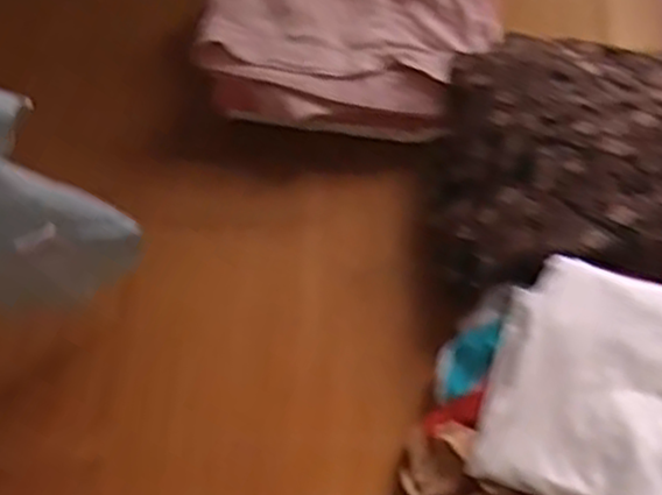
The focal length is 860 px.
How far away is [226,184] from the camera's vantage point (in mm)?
912

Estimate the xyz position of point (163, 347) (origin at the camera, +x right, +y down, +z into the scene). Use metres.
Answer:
(-0.144, 0.087, 0.747)

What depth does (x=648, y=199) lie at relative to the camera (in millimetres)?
676

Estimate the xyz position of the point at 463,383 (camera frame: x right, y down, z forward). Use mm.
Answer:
(109, 112, 698)

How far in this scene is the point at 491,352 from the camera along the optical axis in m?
0.682

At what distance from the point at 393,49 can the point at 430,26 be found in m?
0.044

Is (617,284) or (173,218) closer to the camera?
(617,284)

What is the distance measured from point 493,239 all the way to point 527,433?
17.0cm

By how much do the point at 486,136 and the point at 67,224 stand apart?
35.0 cm

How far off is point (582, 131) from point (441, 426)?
0.878ft

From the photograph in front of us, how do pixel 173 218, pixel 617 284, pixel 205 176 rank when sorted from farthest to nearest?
pixel 205 176, pixel 173 218, pixel 617 284

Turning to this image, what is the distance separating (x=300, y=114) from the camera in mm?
837

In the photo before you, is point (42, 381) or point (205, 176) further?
point (205, 176)

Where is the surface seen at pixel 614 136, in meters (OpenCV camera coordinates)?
(0.230, -0.090, 0.695)

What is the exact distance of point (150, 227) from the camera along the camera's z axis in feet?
2.602

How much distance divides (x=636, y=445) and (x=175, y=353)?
0.386m

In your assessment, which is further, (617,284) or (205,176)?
(205,176)

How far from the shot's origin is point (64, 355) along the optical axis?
0.765 m

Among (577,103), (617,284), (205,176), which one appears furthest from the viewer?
(205,176)

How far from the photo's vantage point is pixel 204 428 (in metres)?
0.727

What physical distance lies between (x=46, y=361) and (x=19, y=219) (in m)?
0.165

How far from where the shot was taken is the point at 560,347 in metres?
0.629

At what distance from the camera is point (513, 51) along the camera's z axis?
0.778 meters
